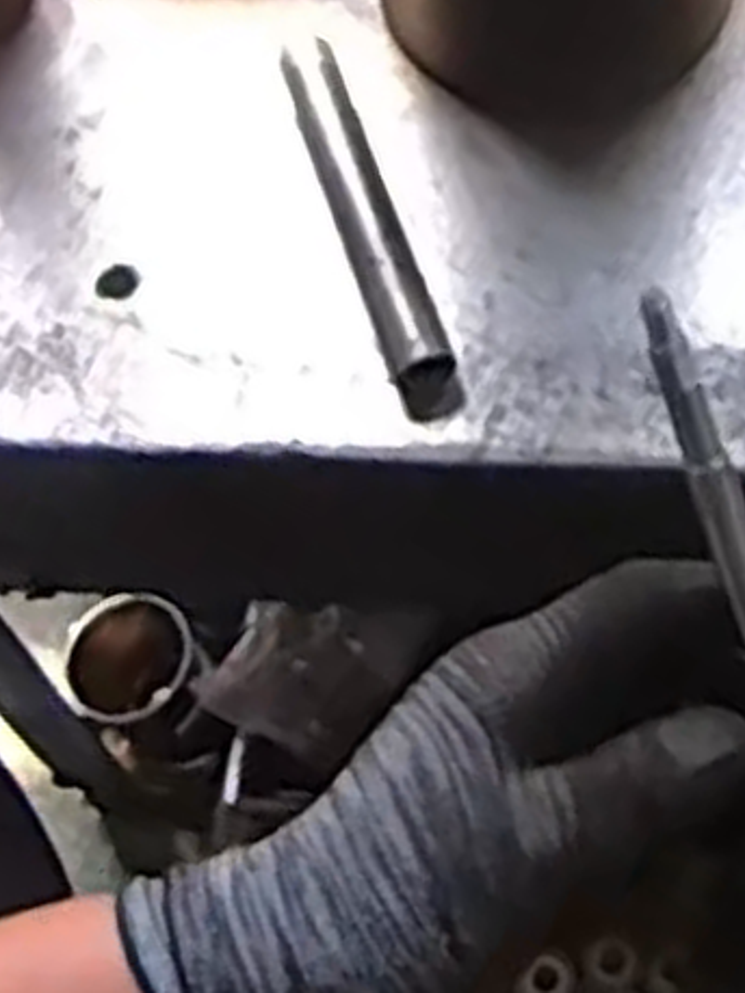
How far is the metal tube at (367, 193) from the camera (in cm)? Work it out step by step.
Opposite edges: (293, 49), (419, 382)
Actual size ~ 12.0 cm
Apparent size = sqrt((419 - 293)**2 + (382 - 49)**2) = 356 px
Focal length ~ 1680 px
Distance = focal length * actual size / apparent size = 1680 * 12.0 / 356 = 56.6 cm
